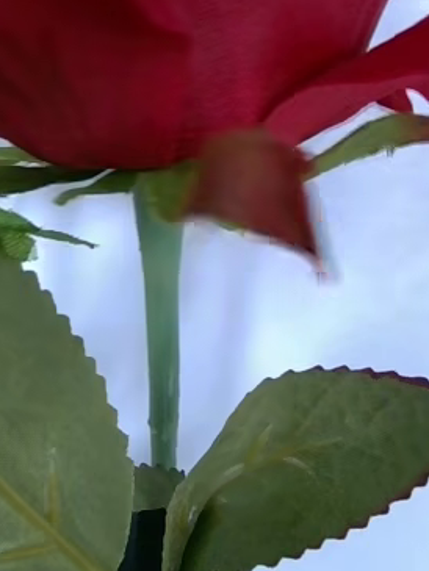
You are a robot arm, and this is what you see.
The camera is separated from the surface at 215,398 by 13.8 centimetres.
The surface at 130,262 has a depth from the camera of 12.7 centimetres.
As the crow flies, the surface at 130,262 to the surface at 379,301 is 5.4 centimetres.
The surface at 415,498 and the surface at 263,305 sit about 6.0 centimetres from each other.
